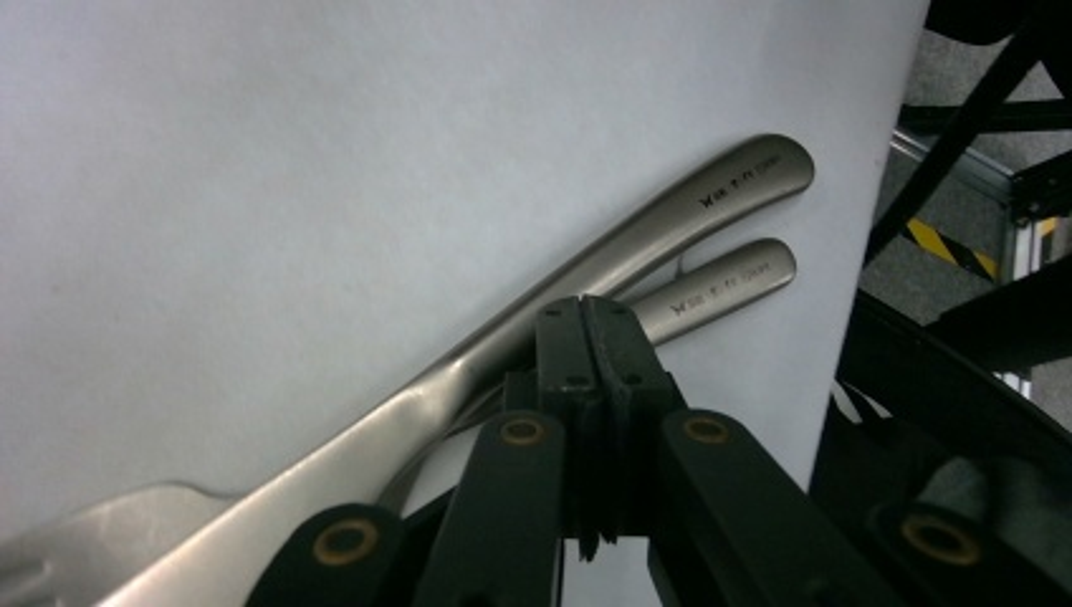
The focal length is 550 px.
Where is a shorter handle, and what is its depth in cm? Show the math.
Location: (721, 287)
Opposite edges: (703, 265), (727, 313)
Apparent size = sqrt((727 - 703)**2 + (313 - 265)**2) = 54 px
Physical size ~ 1.2 cm
Distance from the camera = focal length * physical size / apparent size = 550 * 1.2 / 54 = 12.2 cm
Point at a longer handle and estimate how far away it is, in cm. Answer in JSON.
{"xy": [709, 203], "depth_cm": 13.1}
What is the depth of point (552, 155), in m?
0.130
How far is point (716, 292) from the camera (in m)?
0.129
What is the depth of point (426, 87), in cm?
12.6
